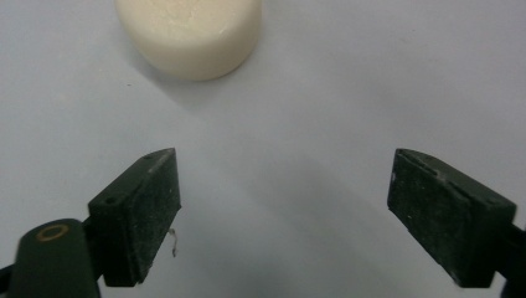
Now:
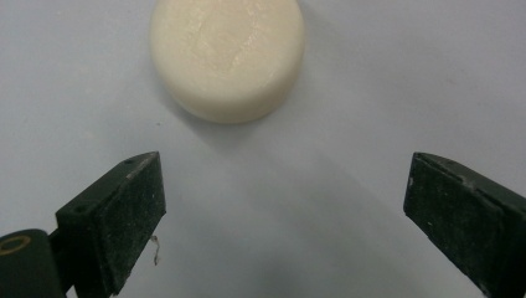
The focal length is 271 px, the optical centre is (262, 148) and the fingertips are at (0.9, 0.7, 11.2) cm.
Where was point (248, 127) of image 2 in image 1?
[213, 86]
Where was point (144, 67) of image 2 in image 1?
[114, 32]
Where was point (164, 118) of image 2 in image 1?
[134, 79]
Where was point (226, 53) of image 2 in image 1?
[185, 4]
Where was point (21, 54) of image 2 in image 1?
out of view
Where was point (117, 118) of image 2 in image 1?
[89, 81]
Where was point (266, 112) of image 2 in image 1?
[228, 67]
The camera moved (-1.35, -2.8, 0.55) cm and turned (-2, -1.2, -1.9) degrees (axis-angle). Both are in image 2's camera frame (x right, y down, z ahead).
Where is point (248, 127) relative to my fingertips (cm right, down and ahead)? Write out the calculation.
Same point in image 1: (213, 86)
Lens distortion: small
With the camera's turn undone = (213, 86) rotated by (2, 1.2, 1.9) degrees = (221, 75)
Shift in y = 75 − 127 = -52 px
Pixels from centre = 75 − 148 = -73 px
Depth = (focal length × move down − pixels from centre × move ahead) / shift = (271 × (-2.8) − (-73) × 0.55) / (-52) = (-758.8 − (-40.15)) / (-52) = -718.65 / (-52) = 13.8 cm
Right of the camera = (x − centre x) × depth / focal length = (248 − 262) × 13.8 / 271 = -0.7 cm
Down from the camera = (y − centre y) × depth / focal length = (127 − 148) × 13.8 / 271 = -1.1 cm
From the fingertips = (right, down, depth) − fingertips = (-0.7, -1.1, 13.8) − (0.9, 0.7, 11.2) = (-1.6, -1.8, 2.6) cm
Would closing now pinch that exact spot? no
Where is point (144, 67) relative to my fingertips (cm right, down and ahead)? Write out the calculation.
Same point in image 1: (114, 32)
Lens distortion: small
With the camera's turn undone = (114, 32) rotated by (2, 1.2, 1.9) degrees = (123, 17)
Shift in y = 17 − 67 = -50 px
Pixels from centre = 17 − 148 = -131 px
Depth = (focal length × move down − pixels from centre × move ahead) / shift = (271 × (-2.8) − (-131) × 0.55) / (-50) = (-758.8 − (-72.05)) / (-50) = -686.75 / (-50) = 13.7 cm
Right of the camera = (x − centre x) × depth / focal length = (144 − 262) × 13.7 / 271 = -6.0 cm
Down from the camera = (y − centre y) × depth / focal length = (67 − 148) × 13.7 / 271 = -4.1 cm
From the fingertips = (right, down, depth) − fingertips = (-6.0, -4.1, 13.7) − (0.9, 0.7, 11.2) = (-6.9, -4.8, 2.5) cm
Would closing now pinch that exact spot? no
